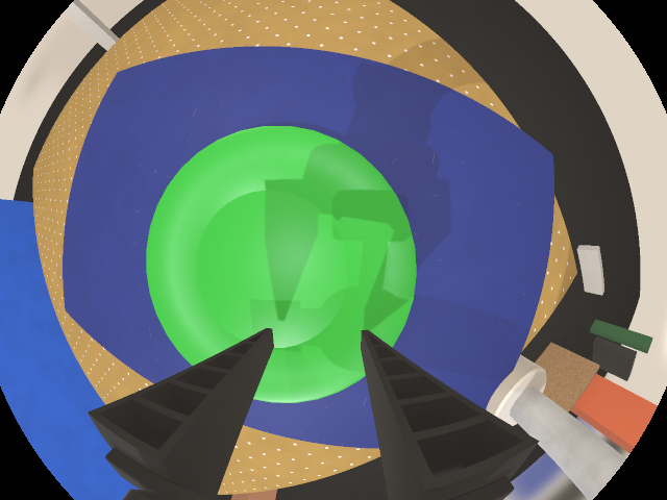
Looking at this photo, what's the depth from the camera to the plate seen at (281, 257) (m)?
0.149 meters.
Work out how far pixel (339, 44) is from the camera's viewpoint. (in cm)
14.8 centimeters.
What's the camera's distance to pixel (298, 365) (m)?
0.147 meters.
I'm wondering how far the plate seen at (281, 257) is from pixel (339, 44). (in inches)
8.0 inches.
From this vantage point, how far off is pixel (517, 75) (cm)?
98.3 centimeters.
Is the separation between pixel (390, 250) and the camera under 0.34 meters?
Yes.
